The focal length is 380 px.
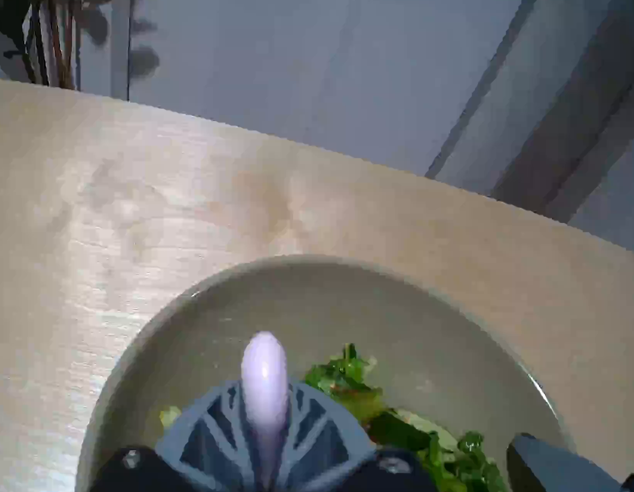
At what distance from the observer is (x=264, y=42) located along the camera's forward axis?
5.066ft

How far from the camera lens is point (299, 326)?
227mm

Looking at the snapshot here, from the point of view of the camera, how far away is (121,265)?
257 millimetres

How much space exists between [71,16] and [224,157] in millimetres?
1363

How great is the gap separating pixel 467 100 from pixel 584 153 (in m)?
0.878

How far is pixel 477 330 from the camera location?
0.216 m

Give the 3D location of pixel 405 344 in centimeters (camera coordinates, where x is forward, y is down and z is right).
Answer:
(23.5, 6.2, 5.7)

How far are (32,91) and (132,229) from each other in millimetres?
283

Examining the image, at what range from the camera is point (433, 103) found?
164.7cm

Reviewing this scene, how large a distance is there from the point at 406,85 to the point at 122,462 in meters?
1.743

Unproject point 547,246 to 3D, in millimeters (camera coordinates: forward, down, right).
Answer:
(478, -3, 296)

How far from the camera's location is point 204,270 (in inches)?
10.93

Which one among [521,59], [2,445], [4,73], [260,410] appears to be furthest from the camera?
[521,59]

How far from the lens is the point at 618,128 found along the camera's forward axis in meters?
1.789

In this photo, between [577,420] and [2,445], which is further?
[577,420]

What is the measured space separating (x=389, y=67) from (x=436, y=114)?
11.71 inches

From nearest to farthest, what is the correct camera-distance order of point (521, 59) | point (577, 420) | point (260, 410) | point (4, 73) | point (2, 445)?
point (260, 410), point (2, 445), point (577, 420), point (4, 73), point (521, 59)

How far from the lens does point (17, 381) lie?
175mm

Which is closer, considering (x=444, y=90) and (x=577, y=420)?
(x=577, y=420)

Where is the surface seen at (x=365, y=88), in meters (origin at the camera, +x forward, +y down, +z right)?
(1.613, -0.669, 0.212)

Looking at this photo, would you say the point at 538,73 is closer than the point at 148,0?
No

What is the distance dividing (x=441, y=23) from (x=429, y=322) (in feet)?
5.102

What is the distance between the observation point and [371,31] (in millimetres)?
1457
